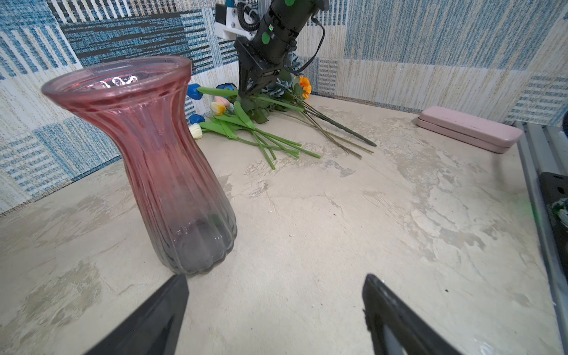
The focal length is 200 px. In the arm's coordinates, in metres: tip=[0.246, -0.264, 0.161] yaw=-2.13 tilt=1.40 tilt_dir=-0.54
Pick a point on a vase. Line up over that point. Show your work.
Vase: pixel (159, 172)
Where the gripper would land: below the picture
Error right in the picture ≈ -0.098 m
Error up in the picture ≈ 0.096 m
Picture right, in the arm's axes = (cos(yaw), sin(yaw)) = (cos(-2.13), sin(-2.13)) = (-0.531, -0.848)
Picture up, in the arm's axes = (-sin(yaw), cos(yaw)) = (0.848, -0.531)
Move = error right × picture right + error up × picture up = -0.098 × (-0.531, -0.848) + 0.096 × (0.848, -0.531) = (0.133, 0.032) m
Goal = tip + move = (0.246, -0.264) + (0.133, 0.032) = (0.379, -0.232) m
Length of the move = √(0.133² + 0.032²) = 0.137 m
Already lined up (within 0.02 m)? 0.137 ≥ 0.02, so no
